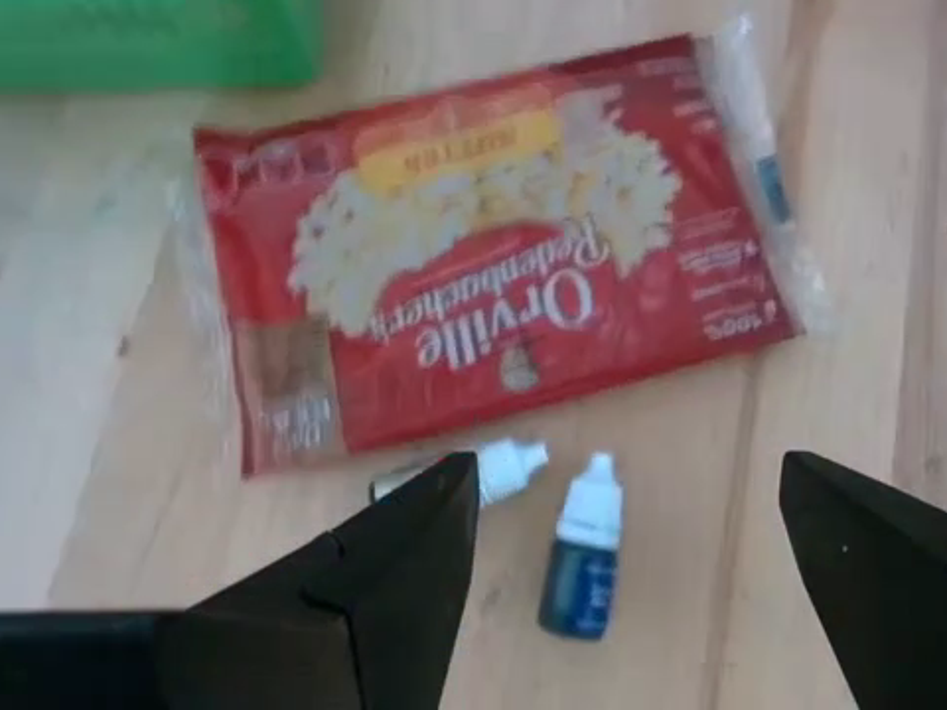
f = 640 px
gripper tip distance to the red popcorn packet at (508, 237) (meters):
0.100
